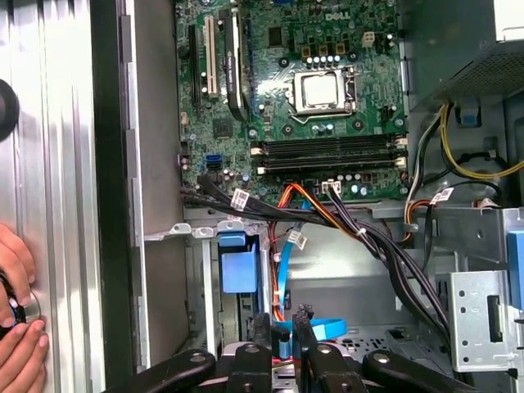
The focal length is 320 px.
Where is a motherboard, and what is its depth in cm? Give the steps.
Position in the image: (290, 83)
Opposite edges: (179, 102), (402, 97)
Size in the image = √((402 − 179)² + (102 − 97)²) = 223 px
Actual size ≈ 24.4 cm
Distance = focal length × actual size / size in the image = 320 × 24.4 / 223 = 35.0 cm
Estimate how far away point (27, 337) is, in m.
0.368
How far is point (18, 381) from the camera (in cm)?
35.8
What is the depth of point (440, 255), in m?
0.333
